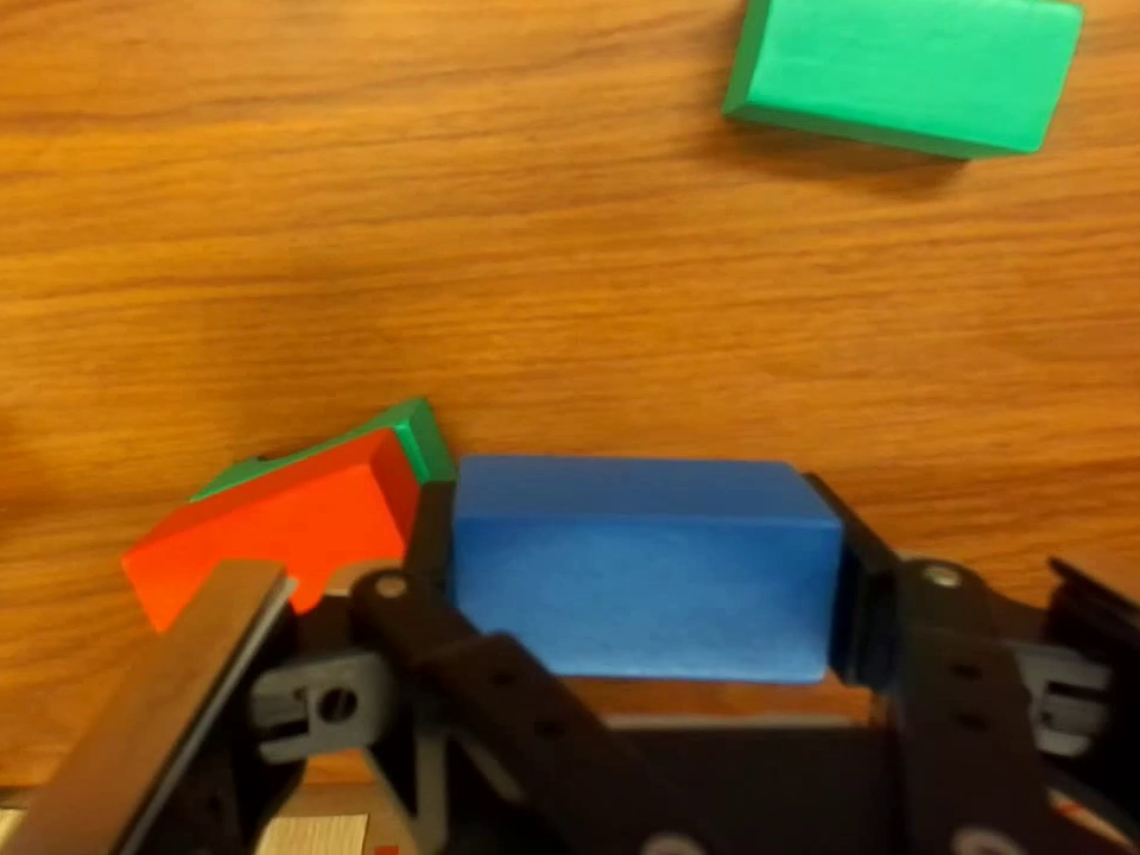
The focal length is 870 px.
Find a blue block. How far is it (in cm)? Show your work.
Location: (646, 601)
Edges: (642, 678), (649, 459)
Apparent size = sqrt((649 - 642)^2 + (678 - 459)^2) = 219 px
Actual size: about 3.9 cm
Depth = focal length * actual size / apparent size = 870 * 3.9 / 219 = 15.5 cm
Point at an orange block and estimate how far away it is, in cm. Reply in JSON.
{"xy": [314, 517], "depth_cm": 18.2}
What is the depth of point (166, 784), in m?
0.08
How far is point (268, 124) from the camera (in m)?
0.22
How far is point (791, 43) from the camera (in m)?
0.18
